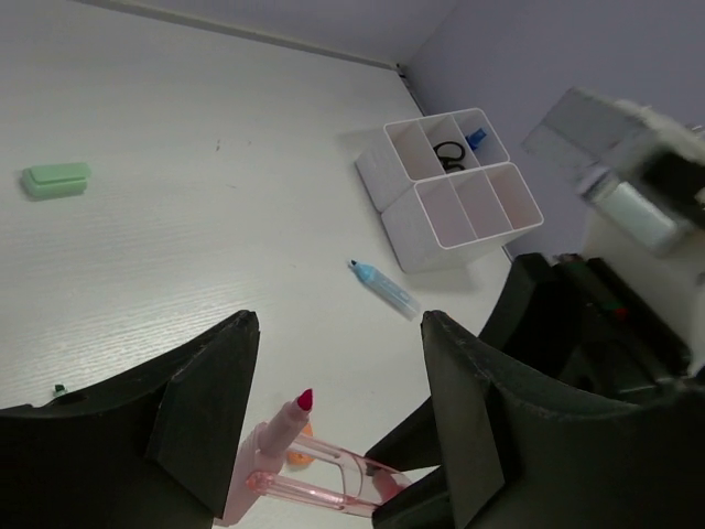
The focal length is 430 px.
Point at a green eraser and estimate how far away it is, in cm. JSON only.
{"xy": [54, 180], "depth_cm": 33.4}
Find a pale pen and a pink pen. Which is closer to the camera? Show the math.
Pale pen: pixel (382, 287), depth ≈ 50.5 cm
Pink pen: pixel (275, 430), depth ≈ 15.4 cm
Depths: 15.4 < 50.5
Closer: pink pen
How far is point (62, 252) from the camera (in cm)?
32.7
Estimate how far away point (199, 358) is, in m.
0.100
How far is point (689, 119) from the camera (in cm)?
58.4
